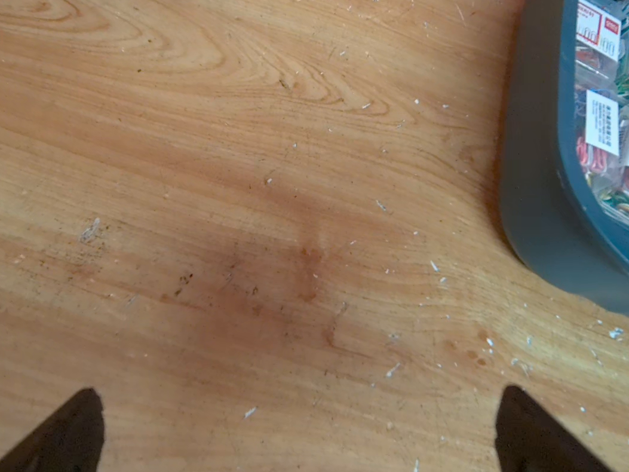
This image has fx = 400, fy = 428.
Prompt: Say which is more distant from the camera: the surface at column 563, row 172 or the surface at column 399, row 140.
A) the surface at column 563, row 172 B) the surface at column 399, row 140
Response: B

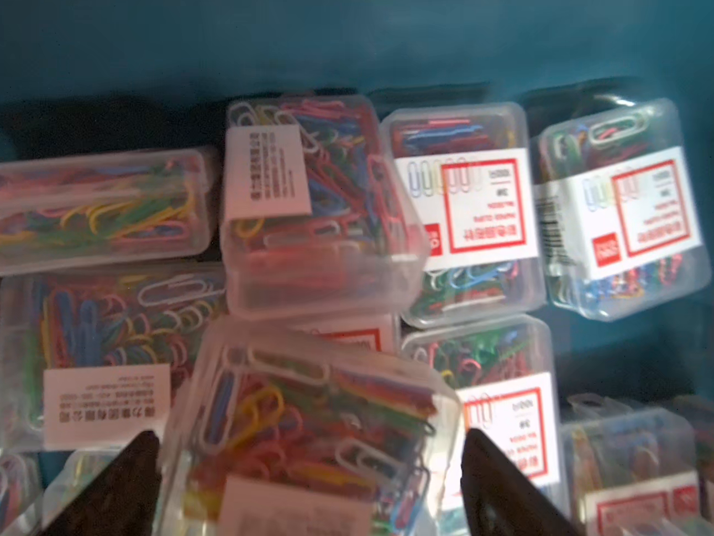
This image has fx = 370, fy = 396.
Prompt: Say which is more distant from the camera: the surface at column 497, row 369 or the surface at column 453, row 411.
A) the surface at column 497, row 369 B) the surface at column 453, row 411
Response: A

